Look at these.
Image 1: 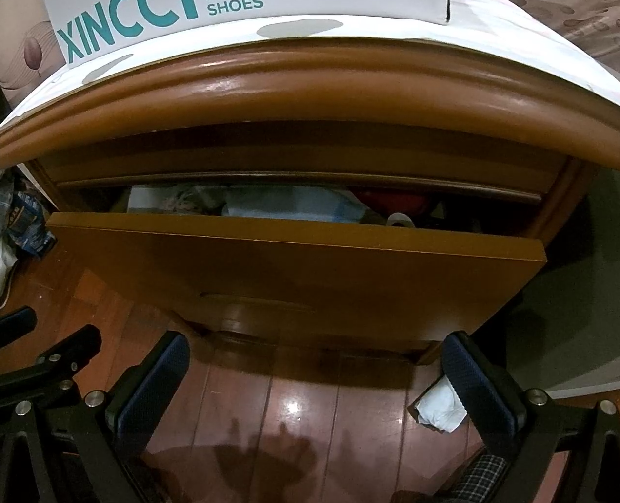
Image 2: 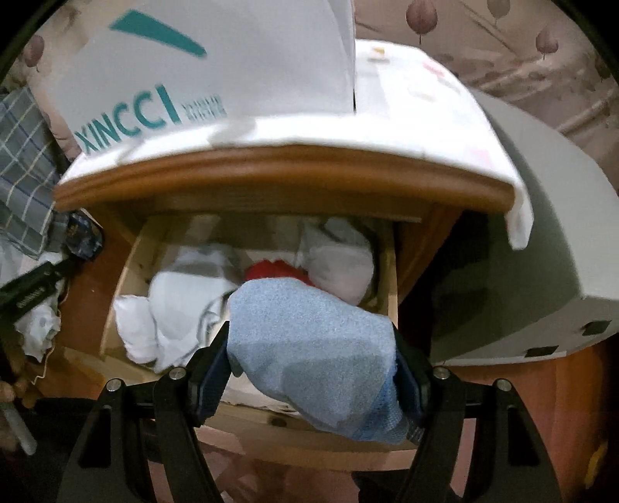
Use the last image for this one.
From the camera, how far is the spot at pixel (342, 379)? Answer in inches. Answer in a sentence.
The camera's distance to the spot at pixel (342, 379) comes out to 3.2 inches.
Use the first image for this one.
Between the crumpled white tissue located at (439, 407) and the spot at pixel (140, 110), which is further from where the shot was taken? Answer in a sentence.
As for the spot at pixel (140, 110) and the crumpled white tissue located at (439, 407), the farther away is the crumpled white tissue located at (439, 407).
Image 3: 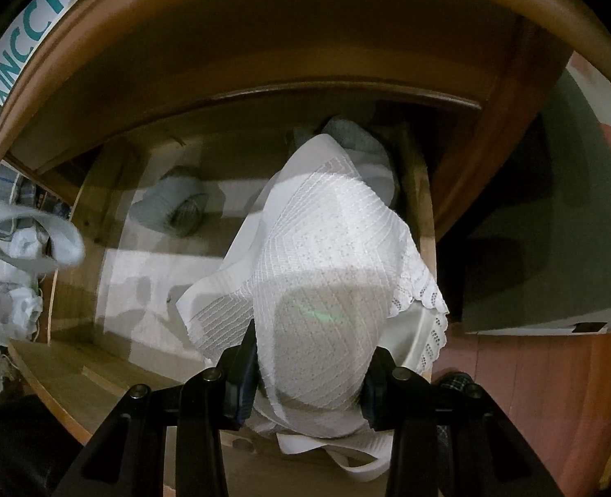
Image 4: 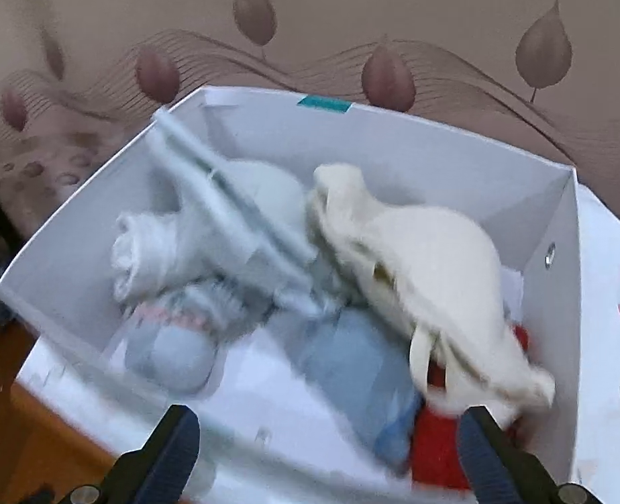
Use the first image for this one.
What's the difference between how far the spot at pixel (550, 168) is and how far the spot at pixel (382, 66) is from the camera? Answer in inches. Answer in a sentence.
Relative to the camera, the spot at pixel (550, 168) is deeper than the spot at pixel (382, 66) by 1.5 inches.
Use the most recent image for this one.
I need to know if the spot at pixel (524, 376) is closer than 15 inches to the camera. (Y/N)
Y.
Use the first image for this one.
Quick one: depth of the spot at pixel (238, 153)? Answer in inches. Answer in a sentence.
The estimated depth of the spot at pixel (238, 153) from the camera is 6.0 inches.
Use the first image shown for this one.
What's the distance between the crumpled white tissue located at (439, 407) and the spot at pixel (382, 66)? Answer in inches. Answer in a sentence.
Going straight from the crumpled white tissue located at (439, 407) to the spot at pixel (382, 66) covers 17.9 inches.
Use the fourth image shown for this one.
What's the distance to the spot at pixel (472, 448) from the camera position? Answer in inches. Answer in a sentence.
The estimated depth of the spot at pixel (472, 448) from the camera is 3.6 inches.
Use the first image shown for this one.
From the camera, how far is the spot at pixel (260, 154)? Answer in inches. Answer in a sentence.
The range from the camera to the spot at pixel (260, 154) is 6.0 inches.
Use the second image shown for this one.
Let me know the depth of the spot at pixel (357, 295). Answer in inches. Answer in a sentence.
The depth of the spot at pixel (357, 295) is 10.3 inches.
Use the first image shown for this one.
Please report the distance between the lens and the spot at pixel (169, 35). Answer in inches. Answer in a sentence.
The spot at pixel (169, 35) sits 4.4 inches from the camera.
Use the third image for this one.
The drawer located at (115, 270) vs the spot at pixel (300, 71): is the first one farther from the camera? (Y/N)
Y.
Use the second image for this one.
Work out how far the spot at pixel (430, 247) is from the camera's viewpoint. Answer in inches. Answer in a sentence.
Relative to the camera, the spot at pixel (430, 247) sits at a depth of 7.9 inches.
